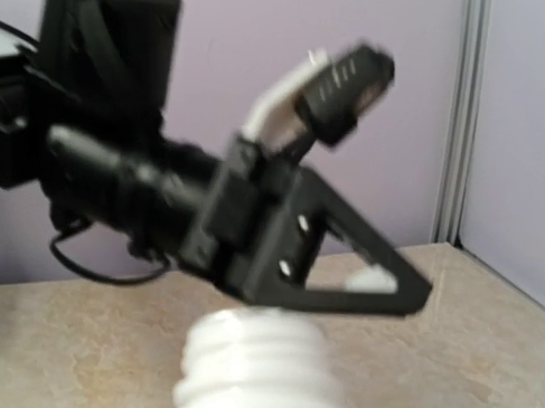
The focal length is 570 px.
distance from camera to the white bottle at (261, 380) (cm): 8.3
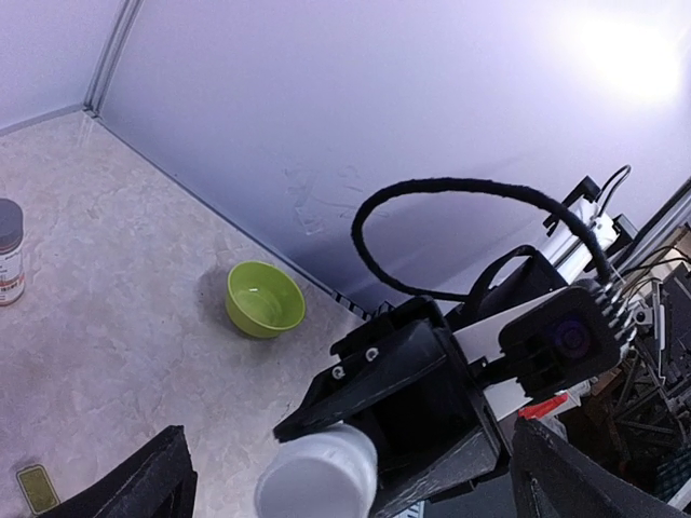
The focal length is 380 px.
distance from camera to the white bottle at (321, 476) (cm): 8.4
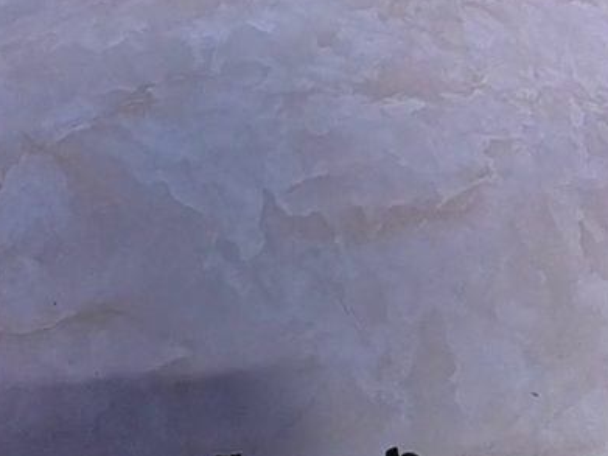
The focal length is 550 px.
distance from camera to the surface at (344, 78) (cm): 19.0
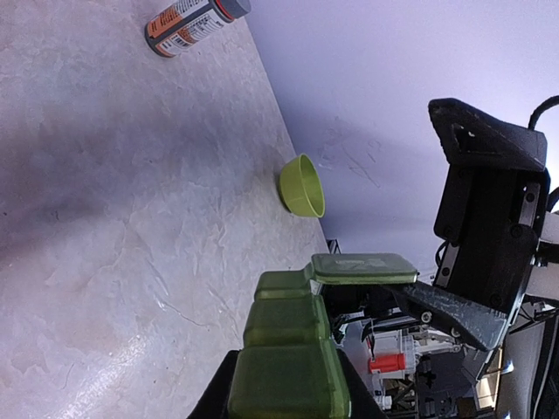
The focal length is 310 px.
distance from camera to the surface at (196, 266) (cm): 27.9
